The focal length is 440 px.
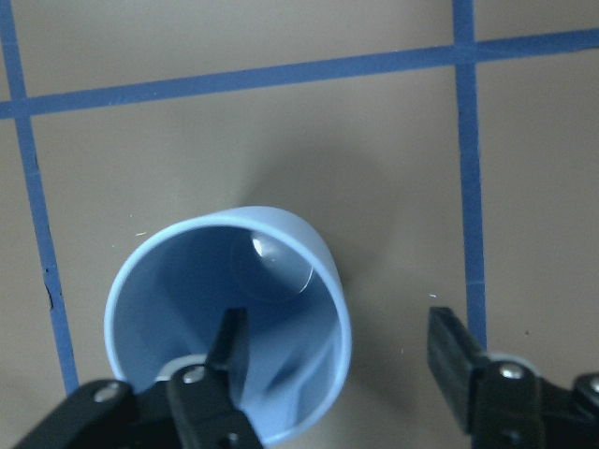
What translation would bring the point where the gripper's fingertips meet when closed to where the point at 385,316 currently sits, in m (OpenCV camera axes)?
(0.031, 0.012, 0.079)

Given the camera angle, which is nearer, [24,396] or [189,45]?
[189,45]

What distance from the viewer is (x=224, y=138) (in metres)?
0.231

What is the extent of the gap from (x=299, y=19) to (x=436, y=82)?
7.5 centimetres

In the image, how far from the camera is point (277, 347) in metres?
0.198

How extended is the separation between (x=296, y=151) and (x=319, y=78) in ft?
0.126

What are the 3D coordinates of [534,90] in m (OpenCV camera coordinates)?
(0.110, -0.064, 0.211)

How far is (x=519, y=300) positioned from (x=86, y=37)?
0.266 meters

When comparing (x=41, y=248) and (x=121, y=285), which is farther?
(x=41, y=248)

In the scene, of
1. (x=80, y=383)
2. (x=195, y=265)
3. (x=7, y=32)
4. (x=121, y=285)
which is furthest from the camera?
(x=80, y=383)

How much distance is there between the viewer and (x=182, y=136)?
0.233 m

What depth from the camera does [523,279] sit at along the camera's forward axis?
226 mm

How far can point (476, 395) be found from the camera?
0.363 feet

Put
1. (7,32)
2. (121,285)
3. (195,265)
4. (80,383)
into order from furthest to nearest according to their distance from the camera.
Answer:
(80,383)
(7,32)
(195,265)
(121,285)

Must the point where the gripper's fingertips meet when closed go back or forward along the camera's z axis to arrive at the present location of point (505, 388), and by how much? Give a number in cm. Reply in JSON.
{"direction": "back", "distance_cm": 5.9}

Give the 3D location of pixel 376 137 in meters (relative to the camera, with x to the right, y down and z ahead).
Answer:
(0.035, -0.043, 0.223)

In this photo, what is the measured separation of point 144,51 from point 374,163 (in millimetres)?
133

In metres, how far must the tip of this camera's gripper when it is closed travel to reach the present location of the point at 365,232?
0.082

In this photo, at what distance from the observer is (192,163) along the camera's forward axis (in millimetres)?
235

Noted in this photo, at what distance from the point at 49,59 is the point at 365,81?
0.169 meters

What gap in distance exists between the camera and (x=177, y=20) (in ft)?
0.732

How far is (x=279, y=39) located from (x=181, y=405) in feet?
0.596

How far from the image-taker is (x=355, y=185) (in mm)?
228

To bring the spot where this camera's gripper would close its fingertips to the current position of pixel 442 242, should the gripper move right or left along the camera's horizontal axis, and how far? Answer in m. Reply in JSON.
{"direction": "right", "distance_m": 0.059}

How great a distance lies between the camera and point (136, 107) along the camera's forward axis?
0.233 m

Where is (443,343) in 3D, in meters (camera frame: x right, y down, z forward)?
(0.044, 0.039, 0.140)

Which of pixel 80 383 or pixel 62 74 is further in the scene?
pixel 80 383
